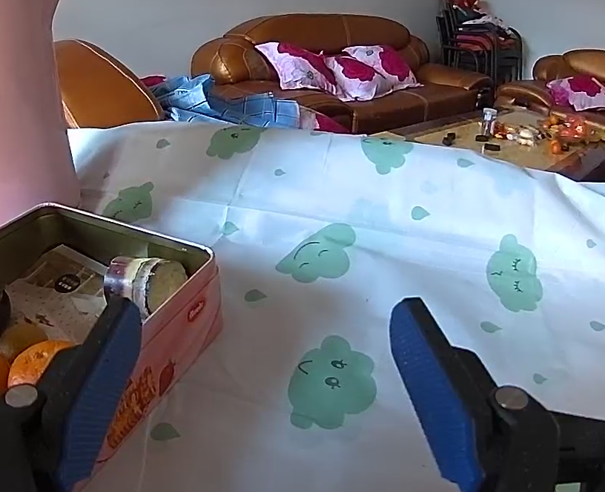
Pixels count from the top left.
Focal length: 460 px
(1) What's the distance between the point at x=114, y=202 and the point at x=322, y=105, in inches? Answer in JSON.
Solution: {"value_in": 73.1}
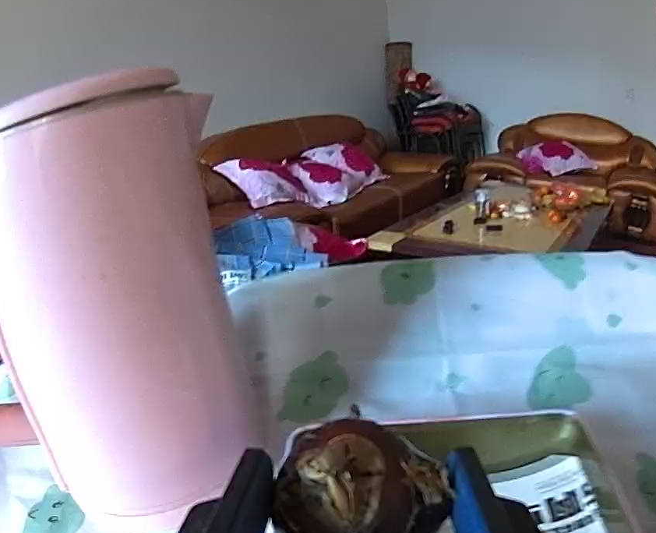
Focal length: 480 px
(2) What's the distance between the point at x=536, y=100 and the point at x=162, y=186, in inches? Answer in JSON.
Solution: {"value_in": 169.4}
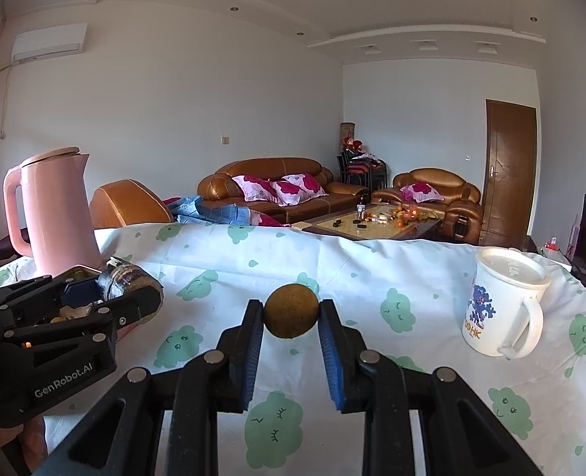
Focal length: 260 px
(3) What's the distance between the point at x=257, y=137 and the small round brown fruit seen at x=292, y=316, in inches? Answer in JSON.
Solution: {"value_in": 130.5}
